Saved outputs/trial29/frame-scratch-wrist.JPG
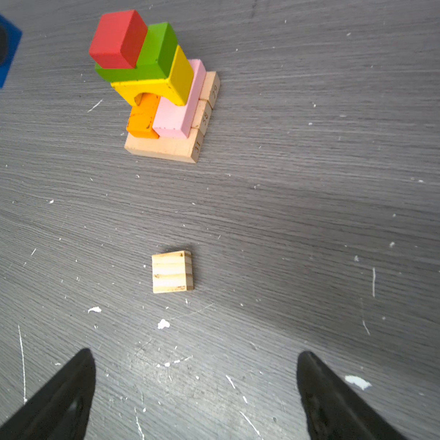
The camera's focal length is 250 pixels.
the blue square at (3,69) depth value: 12.5 centimeters
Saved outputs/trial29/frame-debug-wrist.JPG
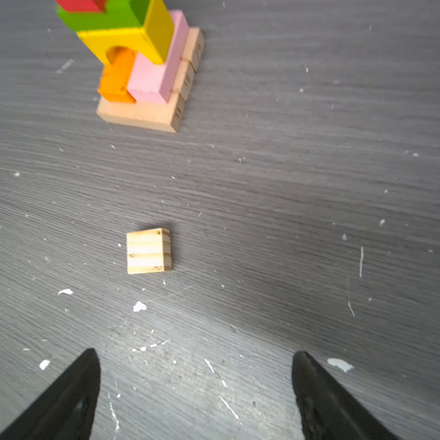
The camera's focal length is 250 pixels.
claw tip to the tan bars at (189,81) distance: 18.5 centimeters
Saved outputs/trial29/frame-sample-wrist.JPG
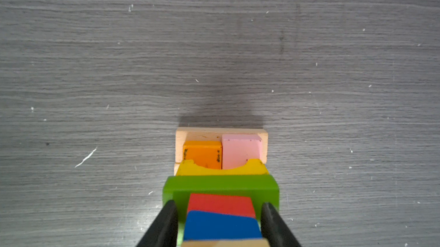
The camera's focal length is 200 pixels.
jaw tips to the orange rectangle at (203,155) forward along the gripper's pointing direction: 4.9 centimeters
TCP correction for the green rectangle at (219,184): Right by 0.0 centimeters, up by 0.4 centimeters
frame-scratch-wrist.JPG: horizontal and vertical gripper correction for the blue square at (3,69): Left by 9.5 centimeters, up by 9.6 centimeters
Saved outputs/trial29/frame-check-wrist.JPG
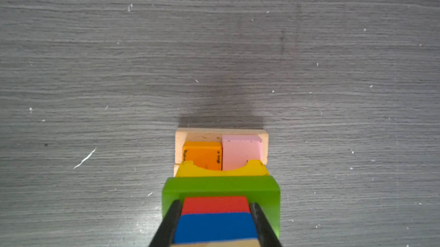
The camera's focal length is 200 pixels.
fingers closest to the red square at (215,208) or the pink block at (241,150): The red square
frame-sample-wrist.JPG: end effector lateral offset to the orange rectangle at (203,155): Left by 1.2 centimeters
